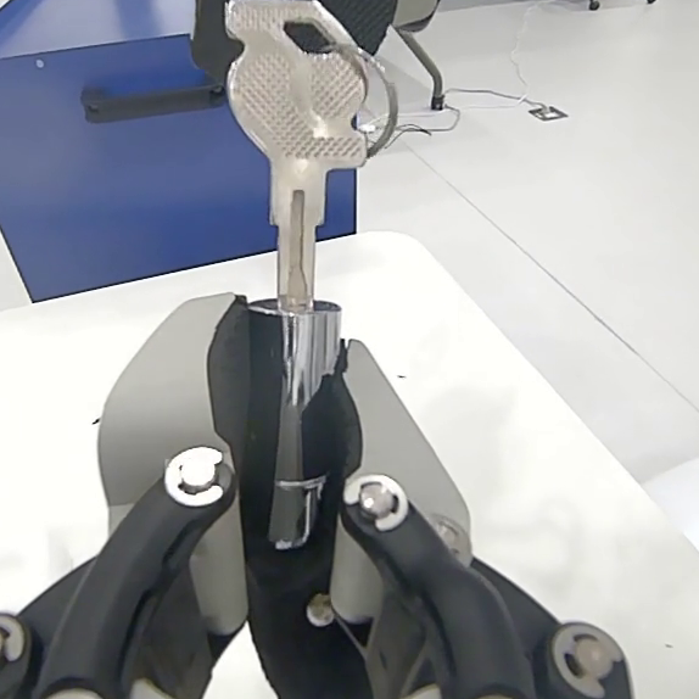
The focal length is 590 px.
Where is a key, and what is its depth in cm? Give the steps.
Pixel: (297, 102)
Endpoints: (295, 0), (300, 311)
Size in pixels = sqrt((300 - 295)**2 + (311 - 0)**2) = 311 px
Real size ~ 5.5 cm
Depth = focal length * real size / size in pixels = 590 * 5.5 / 311 = 10.4 cm
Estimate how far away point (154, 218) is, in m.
0.643
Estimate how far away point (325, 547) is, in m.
0.108
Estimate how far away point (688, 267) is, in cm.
159.3
